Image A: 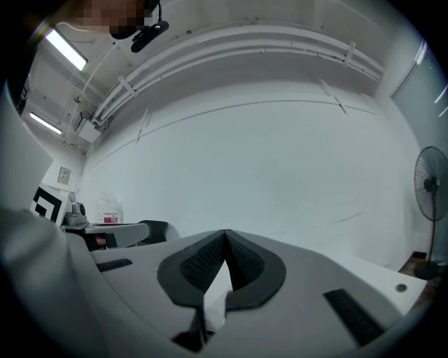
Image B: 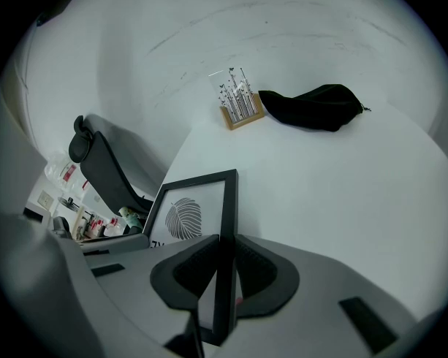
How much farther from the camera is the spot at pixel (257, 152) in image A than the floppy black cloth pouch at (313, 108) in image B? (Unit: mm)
590 millimeters
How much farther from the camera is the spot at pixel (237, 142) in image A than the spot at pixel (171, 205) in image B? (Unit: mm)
647 millimeters
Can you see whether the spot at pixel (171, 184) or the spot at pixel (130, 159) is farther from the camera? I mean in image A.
The spot at pixel (130, 159)
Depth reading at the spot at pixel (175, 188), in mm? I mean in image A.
About 818 millimeters
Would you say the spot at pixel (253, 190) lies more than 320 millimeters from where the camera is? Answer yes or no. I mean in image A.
Yes
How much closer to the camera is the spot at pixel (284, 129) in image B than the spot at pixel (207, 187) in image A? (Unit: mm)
555 millimeters
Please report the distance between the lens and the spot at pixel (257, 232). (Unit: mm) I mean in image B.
About 111 millimeters
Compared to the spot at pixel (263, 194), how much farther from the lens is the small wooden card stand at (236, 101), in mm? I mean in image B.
About 109 millimeters
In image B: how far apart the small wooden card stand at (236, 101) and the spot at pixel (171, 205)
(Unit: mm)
About 277 millimeters
